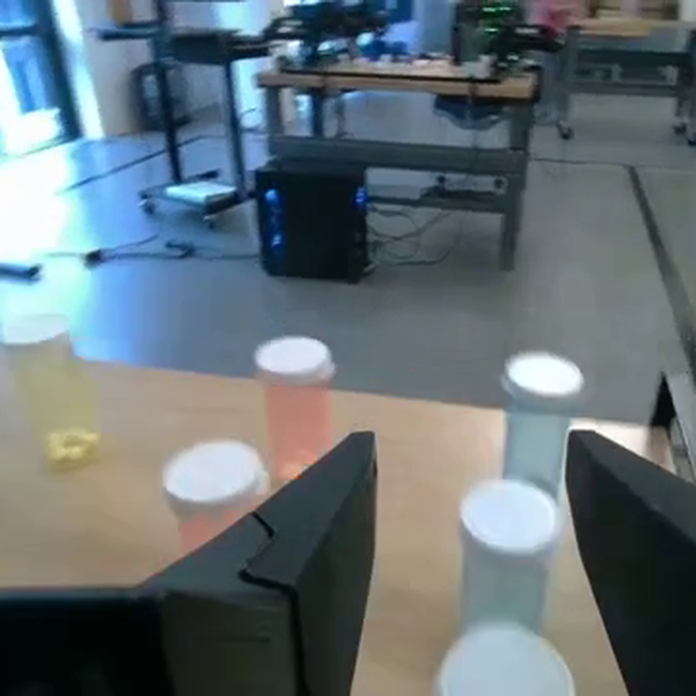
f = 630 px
**Can you see if the teal bottles at 513,513 is left of the fingertips? (yes/no)**
no

**gripper pushed 3 inches where it points... still short of the teal bottles at 513,513? (yes/no)**
no

**wrist camera: gripper needs up or down to point at the teal bottles at 513,513?**
down

